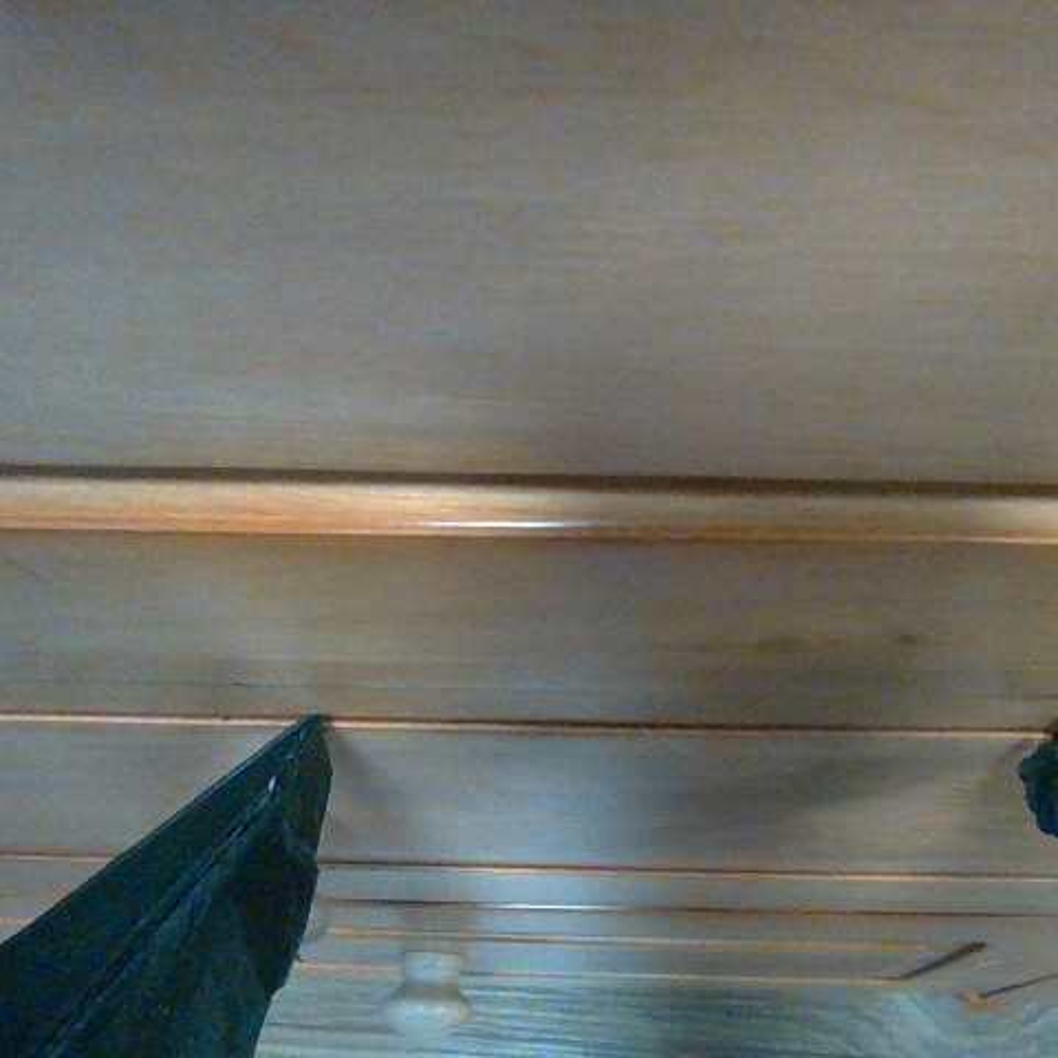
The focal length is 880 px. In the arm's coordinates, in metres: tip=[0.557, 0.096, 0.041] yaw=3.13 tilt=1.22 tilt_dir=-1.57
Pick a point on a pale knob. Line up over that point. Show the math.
Pale knob: at (426, 990)
Spot straight below the gripper: (669, 736)
Error right in the image ≈ -0.059 m
Error up in the image ≈ 0.007 m, ignoring height (the point only appears below the landing spot because of the viewpoint)
Image right, in the arm's axes = (cos(yaw), sin(yaw)) = (cos(3.13), sin(3.13)) = (-1.000, 0.012)
Image up, in the arm's axes = (-sin(yaw), cos(yaw)) = (-0.012, -1.000)
Move = error right × image right + error up × image up = -0.059 × (-1.000, 0.012) + 0.007 × (-0.012, -1.000) = (0.059, -0.008) m
Target = tip + move = (0.557, 0.096) + (0.059, -0.008) = (0.616, 0.088) m
Length of the move = √(0.059² + (-0.008)²) = 0.060 m
Already lined up (within 0.02 m)? 0.060 ≥ 0.02, so no
